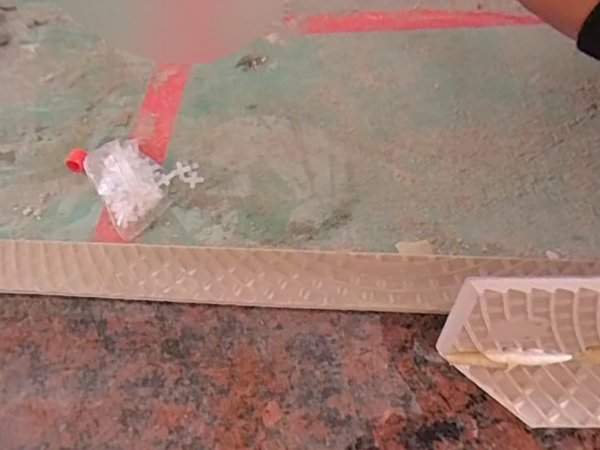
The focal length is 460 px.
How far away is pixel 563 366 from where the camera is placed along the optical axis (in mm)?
305

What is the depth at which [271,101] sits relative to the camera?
507 mm

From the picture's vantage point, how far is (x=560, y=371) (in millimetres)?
303

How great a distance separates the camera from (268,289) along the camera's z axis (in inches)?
13.83

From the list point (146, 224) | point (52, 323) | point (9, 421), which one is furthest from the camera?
point (146, 224)

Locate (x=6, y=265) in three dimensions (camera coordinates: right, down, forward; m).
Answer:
(-0.239, 0.033, 0.378)

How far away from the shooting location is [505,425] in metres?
0.295

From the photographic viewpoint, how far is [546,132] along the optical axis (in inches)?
17.76

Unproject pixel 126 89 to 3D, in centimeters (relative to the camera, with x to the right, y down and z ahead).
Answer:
(-20.3, -15.8, 54.4)

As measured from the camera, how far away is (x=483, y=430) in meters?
0.293

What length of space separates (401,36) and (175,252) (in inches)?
15.08

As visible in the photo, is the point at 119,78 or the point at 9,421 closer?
the point at 9,421

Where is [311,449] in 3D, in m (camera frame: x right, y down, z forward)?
(0.007, 0.142, 0.295)

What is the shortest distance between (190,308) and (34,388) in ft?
0.389

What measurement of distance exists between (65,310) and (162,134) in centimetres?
21.2

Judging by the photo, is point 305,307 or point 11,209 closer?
point 305,307

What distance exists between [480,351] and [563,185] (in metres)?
0.197

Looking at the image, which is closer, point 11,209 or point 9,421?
point 9,421

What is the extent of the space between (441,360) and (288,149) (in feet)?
0.826

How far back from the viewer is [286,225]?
0.413m

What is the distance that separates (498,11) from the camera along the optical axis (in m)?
0.570

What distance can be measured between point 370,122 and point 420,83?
0.261 ft

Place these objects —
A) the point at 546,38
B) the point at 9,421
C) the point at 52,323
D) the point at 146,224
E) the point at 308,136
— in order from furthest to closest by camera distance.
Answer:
1. the point at 546,38
2. the point at 308,136
3. the point at 146,224
4. the point at 52,323
5. the point at 9,421
